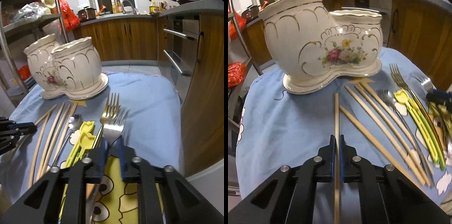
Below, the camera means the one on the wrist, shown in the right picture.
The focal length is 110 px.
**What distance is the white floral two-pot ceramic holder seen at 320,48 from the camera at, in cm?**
Approximately 10.3 cm

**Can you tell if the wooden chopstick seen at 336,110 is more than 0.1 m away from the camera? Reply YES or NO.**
YES

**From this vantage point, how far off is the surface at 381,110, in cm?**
Approximately 14.1 cm

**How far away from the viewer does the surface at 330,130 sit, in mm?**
Approximately 132 mm

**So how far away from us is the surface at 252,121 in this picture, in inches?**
Approximately 5.3 in

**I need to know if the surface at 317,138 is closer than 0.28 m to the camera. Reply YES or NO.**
YES

